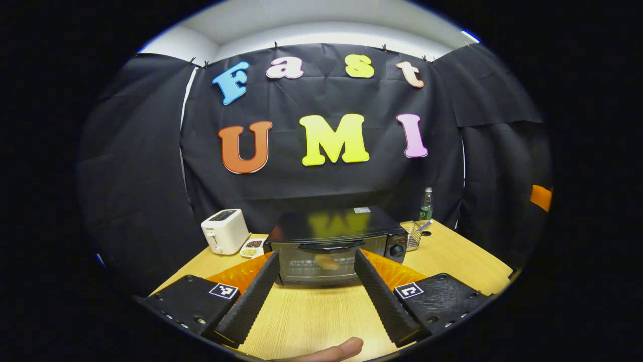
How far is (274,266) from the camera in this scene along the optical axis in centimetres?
12.1

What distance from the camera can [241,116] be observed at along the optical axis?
67.0 centimetres

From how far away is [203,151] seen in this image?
0.659m

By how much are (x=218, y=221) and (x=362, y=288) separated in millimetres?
507

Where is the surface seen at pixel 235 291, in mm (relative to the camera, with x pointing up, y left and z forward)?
(-67, 47, 61)

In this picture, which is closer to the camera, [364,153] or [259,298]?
[259,298]

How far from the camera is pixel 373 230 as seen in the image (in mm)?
317

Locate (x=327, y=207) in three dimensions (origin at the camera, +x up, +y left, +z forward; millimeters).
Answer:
(-121, -37, 740)

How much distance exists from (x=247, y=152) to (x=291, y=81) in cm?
48.0

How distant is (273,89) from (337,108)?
0.352m

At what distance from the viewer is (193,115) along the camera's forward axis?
611 millimetres

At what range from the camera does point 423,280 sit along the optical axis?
64 millimetres

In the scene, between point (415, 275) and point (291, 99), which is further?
point (291, 99)

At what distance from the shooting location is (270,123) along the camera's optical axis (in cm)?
68.8

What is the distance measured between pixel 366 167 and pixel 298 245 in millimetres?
555

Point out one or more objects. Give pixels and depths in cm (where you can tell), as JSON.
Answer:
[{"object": "bottle", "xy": [426, 203], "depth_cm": 55.0}, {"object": "electric oven", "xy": [334, 243], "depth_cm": 29.1}, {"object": "food", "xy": [327, 262], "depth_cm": 31.7}, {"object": "wooden table", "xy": [321, 322]}, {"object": "small dish", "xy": [252, 245], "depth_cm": 53.3}, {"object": "wire holder", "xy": [413, 234]}]

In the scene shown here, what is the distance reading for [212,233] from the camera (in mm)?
434

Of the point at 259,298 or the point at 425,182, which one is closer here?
the point at 259,298
